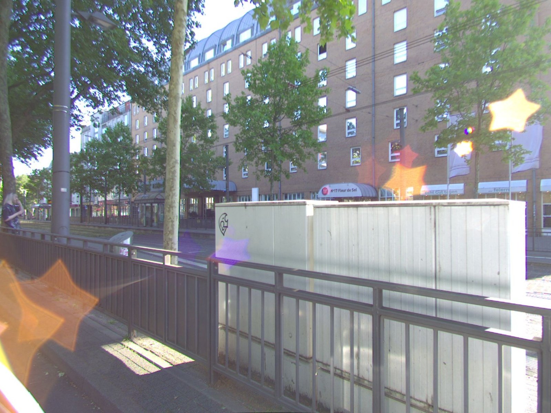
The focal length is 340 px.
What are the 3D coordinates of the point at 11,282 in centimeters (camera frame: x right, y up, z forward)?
(-511, -144, 666)

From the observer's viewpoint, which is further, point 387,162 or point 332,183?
point 332,183

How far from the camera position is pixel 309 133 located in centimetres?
1947

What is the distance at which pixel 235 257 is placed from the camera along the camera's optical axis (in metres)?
12.3

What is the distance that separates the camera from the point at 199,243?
63.4 feet

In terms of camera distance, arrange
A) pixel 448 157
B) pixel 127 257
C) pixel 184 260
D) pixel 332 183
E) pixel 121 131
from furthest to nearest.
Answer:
pixel 121 131
pixel 332 183
pixel 448 157
pixel 184 260
pixel 127 257

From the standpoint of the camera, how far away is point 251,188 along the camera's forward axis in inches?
1658

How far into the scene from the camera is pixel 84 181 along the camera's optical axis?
1791 inches

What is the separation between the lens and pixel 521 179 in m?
23.4

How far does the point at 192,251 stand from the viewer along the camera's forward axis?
14.8 meters

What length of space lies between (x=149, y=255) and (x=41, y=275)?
4976 mm

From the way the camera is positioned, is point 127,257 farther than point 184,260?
No

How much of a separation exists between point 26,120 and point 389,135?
86.3ft

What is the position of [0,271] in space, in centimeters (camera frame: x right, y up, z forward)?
(-647, -150, 810)

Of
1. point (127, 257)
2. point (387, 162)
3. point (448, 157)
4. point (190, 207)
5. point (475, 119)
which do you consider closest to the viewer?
point (127, 257)

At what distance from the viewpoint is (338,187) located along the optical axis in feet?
99.2

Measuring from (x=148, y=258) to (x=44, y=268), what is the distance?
451 centimetres

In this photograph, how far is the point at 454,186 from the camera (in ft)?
86.0

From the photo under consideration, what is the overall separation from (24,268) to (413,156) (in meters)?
27.6

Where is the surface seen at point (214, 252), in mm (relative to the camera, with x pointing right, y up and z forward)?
(-2542, -1869, 14363)

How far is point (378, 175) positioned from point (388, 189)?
1417 mm

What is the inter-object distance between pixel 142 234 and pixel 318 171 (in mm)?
17757

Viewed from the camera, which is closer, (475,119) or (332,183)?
(475,119)
